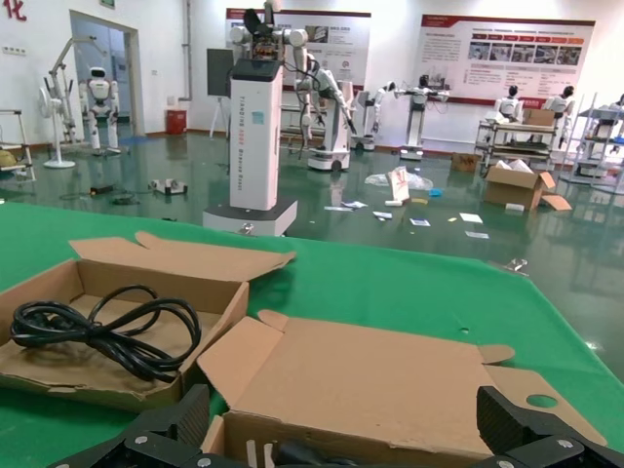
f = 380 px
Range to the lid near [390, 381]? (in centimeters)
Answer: The depth is 37 centimeters.
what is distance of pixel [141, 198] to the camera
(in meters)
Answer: Around 3.80 meters.
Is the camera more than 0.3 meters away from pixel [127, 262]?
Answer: Yes.
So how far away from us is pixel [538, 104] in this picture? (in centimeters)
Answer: Roughly 640 centimeters.
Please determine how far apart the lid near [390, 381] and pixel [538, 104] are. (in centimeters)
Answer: ~747 centimeters
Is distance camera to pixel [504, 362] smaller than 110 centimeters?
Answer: Yes.
